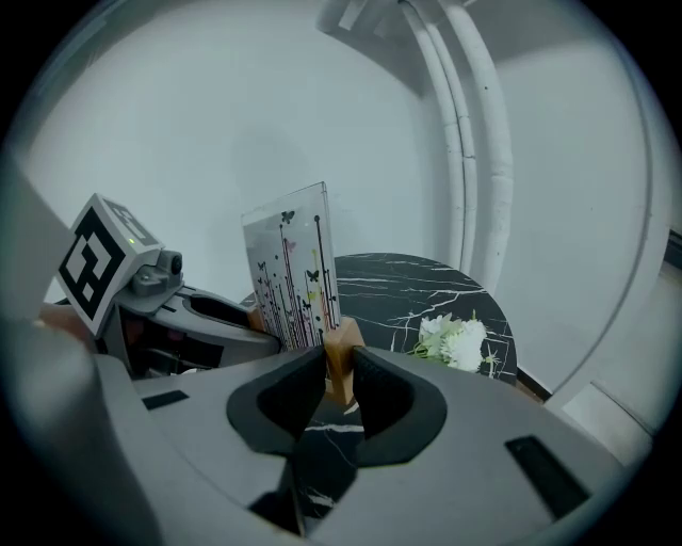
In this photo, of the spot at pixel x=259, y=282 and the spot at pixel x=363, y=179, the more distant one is the spot at pixel x=363, y=179.
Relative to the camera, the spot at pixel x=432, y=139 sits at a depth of 67.9 centimetres.
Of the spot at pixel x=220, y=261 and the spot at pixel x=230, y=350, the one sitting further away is the spot at pixel x=220, y=261.
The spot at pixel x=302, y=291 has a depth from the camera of 11.7 centimetres.
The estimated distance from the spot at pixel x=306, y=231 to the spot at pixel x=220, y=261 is 73.2 centimetres.
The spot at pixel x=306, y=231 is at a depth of 10.7 centimetres.
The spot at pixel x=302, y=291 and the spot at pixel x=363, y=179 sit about 73.6 centimetres from each other.
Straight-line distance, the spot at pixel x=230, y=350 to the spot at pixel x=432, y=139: 114.6 centimetres.
